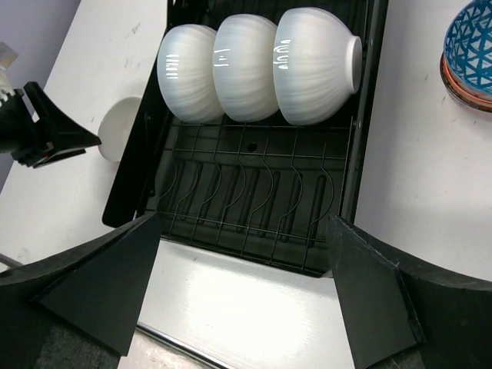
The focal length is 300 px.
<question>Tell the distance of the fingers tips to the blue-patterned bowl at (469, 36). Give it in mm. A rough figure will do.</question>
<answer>326 millimetres.</answer>
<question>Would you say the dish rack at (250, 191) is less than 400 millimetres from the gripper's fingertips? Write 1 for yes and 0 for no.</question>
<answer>1</answer>
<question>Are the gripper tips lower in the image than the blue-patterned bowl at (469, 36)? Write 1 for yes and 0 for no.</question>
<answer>1.</answer>
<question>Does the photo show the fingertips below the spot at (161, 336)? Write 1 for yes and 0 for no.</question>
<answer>0.</answer>
